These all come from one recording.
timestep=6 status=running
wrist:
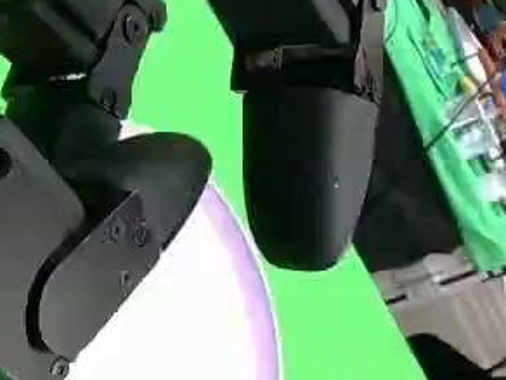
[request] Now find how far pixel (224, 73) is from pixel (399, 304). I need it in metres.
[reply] ~0.694 m.
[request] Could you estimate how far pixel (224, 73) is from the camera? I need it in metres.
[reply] ~0.603 m.
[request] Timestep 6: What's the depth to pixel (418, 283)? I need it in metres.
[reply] ~1.138 m.
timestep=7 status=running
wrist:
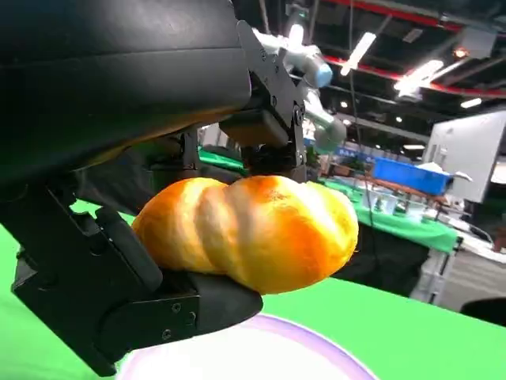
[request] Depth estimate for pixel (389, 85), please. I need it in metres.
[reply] ~5.658 m.
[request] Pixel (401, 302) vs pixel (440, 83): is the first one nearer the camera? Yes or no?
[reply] Yes.
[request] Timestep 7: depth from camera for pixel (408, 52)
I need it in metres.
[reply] ~4.946 m.
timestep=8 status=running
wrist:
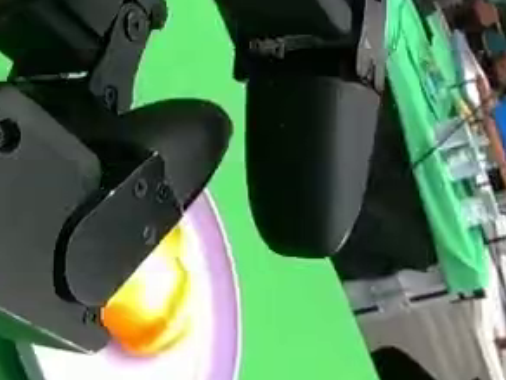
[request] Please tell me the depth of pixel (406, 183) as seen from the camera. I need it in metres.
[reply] ~1.101 m.
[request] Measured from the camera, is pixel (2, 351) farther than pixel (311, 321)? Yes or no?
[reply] No.
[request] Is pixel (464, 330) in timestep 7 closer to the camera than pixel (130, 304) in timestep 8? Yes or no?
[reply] No.
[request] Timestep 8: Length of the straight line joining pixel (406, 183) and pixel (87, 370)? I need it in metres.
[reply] ~0.829 m.
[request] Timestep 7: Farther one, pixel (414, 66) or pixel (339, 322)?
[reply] Pixel (414, 66).
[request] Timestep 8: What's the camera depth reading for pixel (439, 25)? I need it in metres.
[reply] ~1.582 m.
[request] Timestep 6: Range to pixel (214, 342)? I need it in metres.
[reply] ~0.403 m.
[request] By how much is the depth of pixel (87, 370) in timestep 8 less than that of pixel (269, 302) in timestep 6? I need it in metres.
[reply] 0.083 m.
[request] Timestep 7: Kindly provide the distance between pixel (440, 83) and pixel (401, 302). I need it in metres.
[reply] ~5.940 m.
